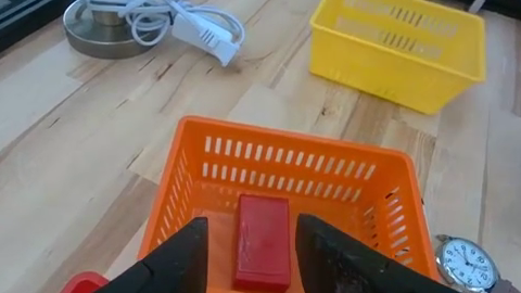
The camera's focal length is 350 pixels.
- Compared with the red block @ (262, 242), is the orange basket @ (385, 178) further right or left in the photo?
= right
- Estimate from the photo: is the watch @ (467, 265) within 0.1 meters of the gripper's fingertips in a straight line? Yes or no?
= No
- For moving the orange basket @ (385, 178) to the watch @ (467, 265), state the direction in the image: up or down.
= down
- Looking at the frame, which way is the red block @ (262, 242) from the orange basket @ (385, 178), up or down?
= down
